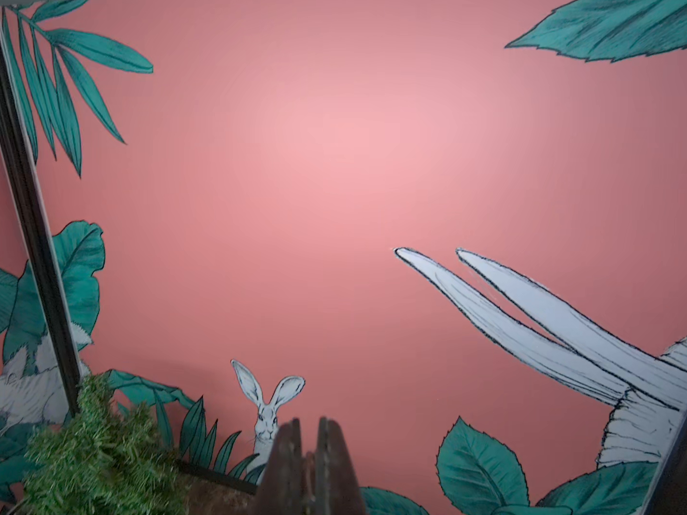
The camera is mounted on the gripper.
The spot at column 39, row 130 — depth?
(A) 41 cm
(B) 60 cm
B
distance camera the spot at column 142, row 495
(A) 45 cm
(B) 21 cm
A
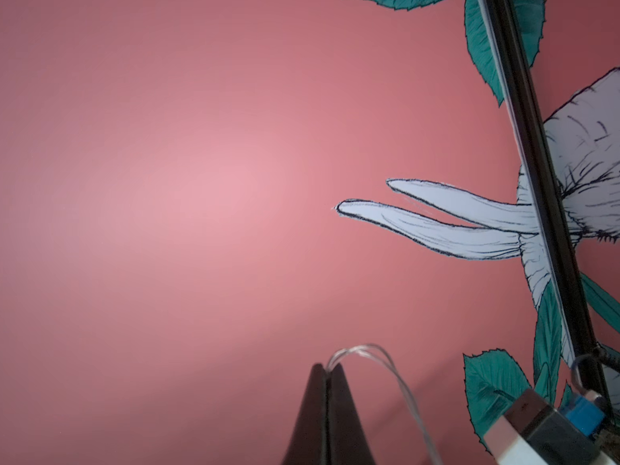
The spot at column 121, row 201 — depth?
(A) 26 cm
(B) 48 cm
A
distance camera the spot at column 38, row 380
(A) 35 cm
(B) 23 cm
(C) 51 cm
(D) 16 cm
B
